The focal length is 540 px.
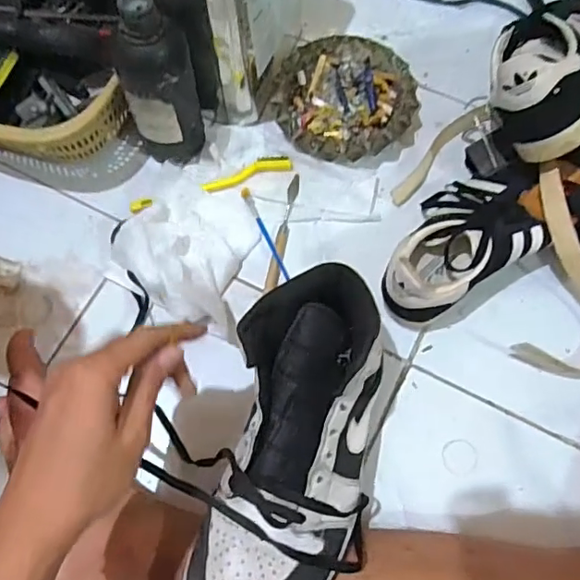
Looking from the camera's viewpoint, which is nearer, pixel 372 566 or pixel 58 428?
pixel 58 428

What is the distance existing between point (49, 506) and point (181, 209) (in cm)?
33.2

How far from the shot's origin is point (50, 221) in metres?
0.566

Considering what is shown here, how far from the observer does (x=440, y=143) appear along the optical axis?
565mm

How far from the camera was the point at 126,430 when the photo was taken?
29.7 centimetres

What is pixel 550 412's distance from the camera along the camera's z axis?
1.589ft

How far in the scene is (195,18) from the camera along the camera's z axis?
20.06 inches

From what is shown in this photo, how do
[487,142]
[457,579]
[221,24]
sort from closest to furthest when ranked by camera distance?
[457,579], [221,24], [487,142]

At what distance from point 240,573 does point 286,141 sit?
0.401m

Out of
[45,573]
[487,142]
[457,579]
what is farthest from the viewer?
[487,142]

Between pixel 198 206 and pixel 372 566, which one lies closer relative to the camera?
pixel 372 566

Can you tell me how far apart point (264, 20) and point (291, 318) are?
0.294m

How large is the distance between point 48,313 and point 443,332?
1.244 feet

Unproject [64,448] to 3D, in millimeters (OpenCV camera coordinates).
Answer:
(-115, 81, 277)

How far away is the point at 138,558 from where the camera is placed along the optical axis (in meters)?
0.404

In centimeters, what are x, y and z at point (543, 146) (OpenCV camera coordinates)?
(22.0, -12.5, 46.9)

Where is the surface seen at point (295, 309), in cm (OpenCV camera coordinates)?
(0.4, 1.5, 41.0)

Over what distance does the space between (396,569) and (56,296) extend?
1.279 feet

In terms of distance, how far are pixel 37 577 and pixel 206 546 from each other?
0.138 meters

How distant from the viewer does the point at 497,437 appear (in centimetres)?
47.5

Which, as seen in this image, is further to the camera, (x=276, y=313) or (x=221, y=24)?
(x=221, y=24)

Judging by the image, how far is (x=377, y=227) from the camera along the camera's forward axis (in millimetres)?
547

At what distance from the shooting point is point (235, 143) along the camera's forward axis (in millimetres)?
573
